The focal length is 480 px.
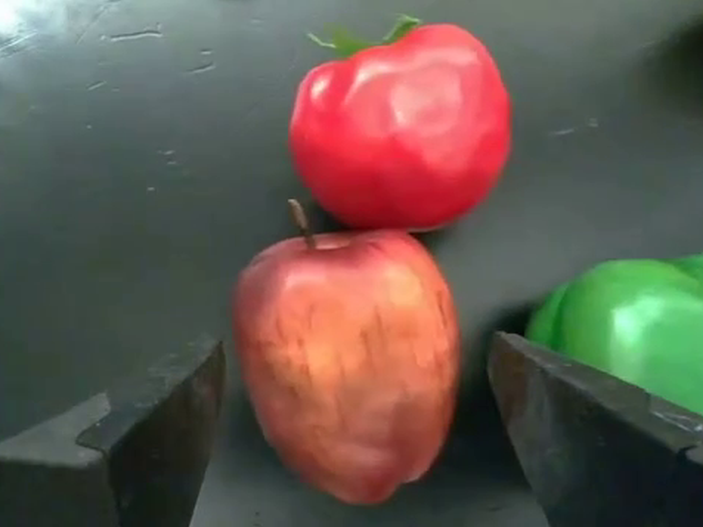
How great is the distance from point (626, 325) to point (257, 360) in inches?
3.63

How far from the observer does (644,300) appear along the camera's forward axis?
0.125 metres

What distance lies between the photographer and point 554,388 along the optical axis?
0.271 ft

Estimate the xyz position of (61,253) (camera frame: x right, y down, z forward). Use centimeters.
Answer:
(-11.5, -0.4, 18.0)

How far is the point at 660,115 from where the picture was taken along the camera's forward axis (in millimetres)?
205

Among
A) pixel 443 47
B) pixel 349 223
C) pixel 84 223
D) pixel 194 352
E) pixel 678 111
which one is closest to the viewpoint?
pixel 194 352

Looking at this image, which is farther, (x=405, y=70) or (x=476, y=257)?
(x=476, y=257)

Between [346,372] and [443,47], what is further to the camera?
[443,47]

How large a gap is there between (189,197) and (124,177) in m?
0.029

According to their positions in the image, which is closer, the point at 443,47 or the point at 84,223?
the point at 443,47

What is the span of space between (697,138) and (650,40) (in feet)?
0.155

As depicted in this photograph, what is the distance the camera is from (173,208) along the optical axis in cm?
18.7

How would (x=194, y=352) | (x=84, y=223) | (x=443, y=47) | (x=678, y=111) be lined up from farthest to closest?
(x=678, y=111) → (x=84, y=223) → (x=443, y=47) → (x=194, y=352)

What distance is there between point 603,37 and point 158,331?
221 millimetres

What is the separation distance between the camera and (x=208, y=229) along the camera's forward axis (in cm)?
18.5

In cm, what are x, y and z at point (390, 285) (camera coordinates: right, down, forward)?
(0.9, 0.5, 11.7)

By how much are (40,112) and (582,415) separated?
0.224 metres

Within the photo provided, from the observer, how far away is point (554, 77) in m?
0.207

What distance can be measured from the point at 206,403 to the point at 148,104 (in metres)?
0.155

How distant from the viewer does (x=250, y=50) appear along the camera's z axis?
20.5 centimetres

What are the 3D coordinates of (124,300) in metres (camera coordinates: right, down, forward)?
(-0.087, 0.014, 0.177)

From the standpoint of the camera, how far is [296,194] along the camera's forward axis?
0.190m

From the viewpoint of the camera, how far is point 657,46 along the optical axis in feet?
0.699
